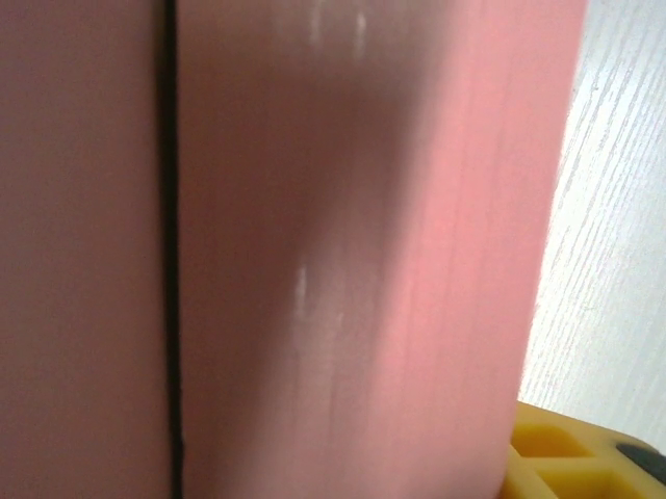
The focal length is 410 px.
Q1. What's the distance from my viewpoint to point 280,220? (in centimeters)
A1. 4.3 centimeters

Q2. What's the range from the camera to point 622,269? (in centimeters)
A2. 14.6 centimeters

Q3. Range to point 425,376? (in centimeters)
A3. 5.0 centimeters

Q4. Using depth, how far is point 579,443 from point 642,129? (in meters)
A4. 0.125 meters

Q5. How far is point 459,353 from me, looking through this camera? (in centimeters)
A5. 5.1 centimeters

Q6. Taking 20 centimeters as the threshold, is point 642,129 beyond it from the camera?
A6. no

